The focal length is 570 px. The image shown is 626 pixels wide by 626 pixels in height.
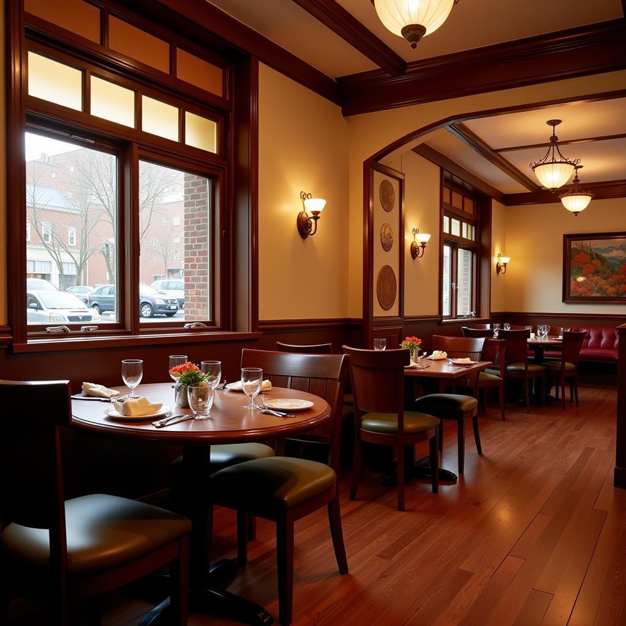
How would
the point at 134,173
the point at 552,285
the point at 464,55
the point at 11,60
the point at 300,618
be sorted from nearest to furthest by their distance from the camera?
1. the point at 300,618
2. the point at 11,60
3. the point at 134,173
4. the point at 464,55
5. the point at 552,285

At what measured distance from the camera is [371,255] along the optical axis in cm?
532

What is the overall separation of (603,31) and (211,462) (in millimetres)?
3905

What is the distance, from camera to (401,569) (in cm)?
262

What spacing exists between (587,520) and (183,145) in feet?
11.1

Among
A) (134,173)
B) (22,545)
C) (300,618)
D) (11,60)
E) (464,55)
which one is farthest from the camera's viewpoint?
(464,55)

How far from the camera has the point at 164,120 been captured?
144 inches

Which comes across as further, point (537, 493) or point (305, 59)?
point (305, 59)

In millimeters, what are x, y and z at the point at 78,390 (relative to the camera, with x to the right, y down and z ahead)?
(-1208, 398, 2920)

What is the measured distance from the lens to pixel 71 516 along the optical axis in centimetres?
182

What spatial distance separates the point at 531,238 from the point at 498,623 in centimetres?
857

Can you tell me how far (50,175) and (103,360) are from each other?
40.6 inches

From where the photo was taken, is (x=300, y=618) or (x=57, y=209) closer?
(x=300, y=618)

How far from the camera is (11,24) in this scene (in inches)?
105

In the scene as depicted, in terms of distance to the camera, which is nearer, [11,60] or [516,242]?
[11,60]

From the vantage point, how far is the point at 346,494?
3.62 m

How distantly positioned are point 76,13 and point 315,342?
2.94 metres

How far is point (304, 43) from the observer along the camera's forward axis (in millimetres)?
4266

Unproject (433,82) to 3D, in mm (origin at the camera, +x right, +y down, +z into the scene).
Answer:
(1001, -1913, 4699)

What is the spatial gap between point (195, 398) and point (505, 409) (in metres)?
5.64

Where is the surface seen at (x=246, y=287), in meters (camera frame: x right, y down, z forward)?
(-0.49, -0.18, 4.11)

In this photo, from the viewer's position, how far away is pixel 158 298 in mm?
3676

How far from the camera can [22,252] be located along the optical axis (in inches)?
108
